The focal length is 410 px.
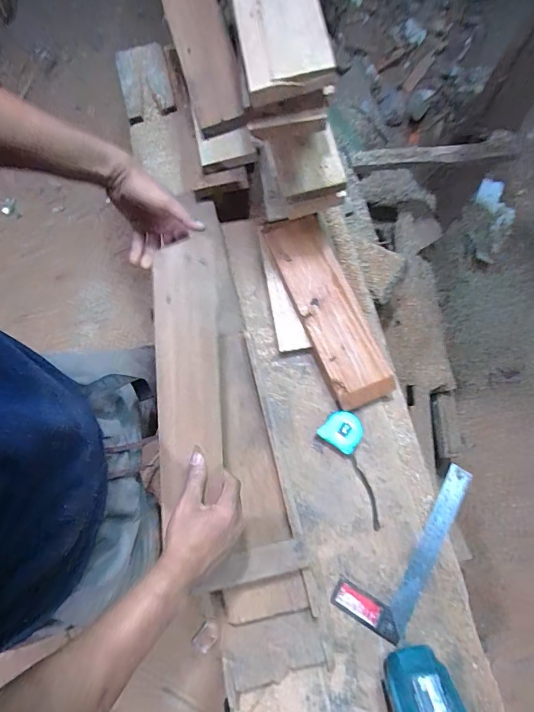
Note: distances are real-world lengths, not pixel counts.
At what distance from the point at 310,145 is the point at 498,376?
1331mm

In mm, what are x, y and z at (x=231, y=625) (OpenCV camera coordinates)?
(-55, 419, 631)

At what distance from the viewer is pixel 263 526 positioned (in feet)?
2.118

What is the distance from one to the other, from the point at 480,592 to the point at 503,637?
15.1 centimetres

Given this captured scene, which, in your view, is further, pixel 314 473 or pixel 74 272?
pixel 74 272

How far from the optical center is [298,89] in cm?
52.6

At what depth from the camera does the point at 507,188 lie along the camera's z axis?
5.828 ft

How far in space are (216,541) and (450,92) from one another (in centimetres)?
217.1

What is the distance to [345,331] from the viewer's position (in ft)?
2.454

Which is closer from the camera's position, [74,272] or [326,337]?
[326,337]

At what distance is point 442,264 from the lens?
1.700 metres

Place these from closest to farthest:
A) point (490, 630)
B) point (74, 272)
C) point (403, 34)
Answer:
point (490, 630)
point (74, 272)
point (403, 34)

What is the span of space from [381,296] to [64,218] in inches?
55.43

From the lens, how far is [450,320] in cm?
168.8

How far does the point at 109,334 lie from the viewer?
150.1 cm

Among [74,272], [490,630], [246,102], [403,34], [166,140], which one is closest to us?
[246,102]

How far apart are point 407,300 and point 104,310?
3.614 ft

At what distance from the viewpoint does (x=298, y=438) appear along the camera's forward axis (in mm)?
749

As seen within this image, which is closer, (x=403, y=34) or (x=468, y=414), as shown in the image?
(x=468, y=414)

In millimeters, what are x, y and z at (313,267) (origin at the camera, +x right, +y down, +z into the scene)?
(89, -170, 775)

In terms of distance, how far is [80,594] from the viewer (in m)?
0.484

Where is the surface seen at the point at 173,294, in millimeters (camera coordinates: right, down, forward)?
(-134, -88, 580)

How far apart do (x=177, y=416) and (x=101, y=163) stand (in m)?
0.351
